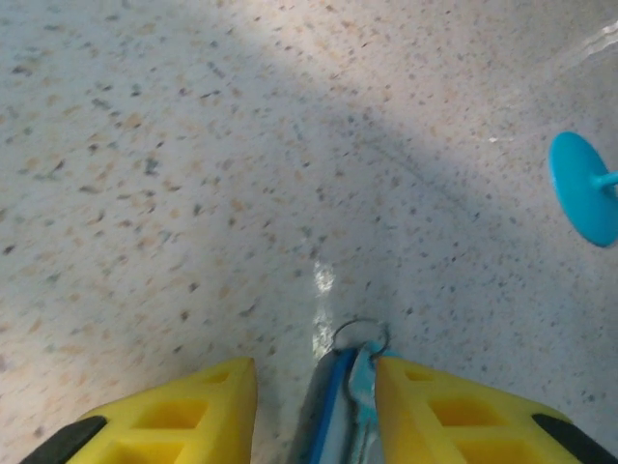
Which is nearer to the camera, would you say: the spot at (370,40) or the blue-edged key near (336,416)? The blue-edged key near (336,416) is nearer.
